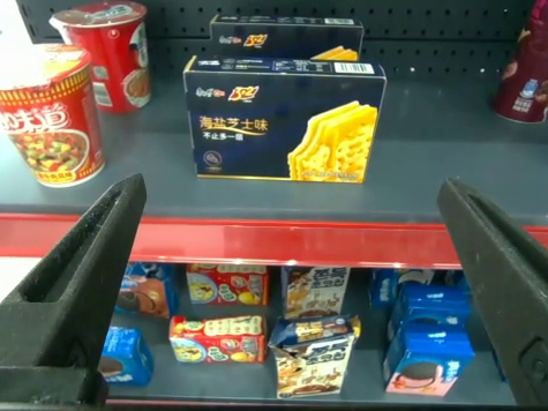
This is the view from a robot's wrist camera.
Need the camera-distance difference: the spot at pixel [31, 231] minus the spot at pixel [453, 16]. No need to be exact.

-17 cm

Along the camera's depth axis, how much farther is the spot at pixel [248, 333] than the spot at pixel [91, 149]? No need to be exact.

26 cm

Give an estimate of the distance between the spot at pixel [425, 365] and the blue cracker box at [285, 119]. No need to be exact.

43 cm

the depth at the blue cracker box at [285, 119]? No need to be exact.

31 cm

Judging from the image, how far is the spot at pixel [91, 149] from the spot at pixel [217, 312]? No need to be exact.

44 cm

